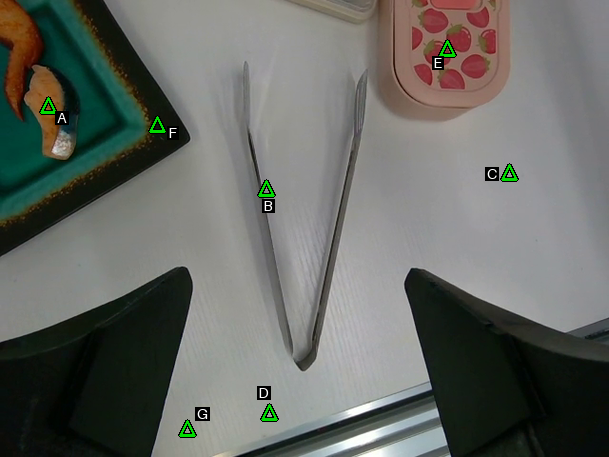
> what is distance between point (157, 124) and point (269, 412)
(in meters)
0.275 m.
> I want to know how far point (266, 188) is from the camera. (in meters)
0.344 m.
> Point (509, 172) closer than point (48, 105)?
No.
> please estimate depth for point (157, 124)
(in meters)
0.314 m.
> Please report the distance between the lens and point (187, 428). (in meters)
0.329 m.
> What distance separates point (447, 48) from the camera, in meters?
0.320 m.
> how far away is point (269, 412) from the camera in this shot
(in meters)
0.339 m.
